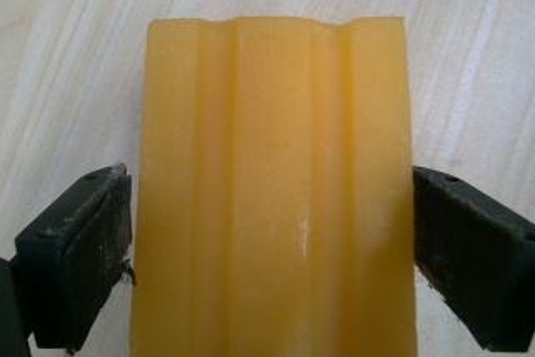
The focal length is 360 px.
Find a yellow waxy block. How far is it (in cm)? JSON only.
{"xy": [274, 242], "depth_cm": 7.7}
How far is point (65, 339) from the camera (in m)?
0.067
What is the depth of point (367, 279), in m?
0.089
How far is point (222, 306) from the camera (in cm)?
8.9
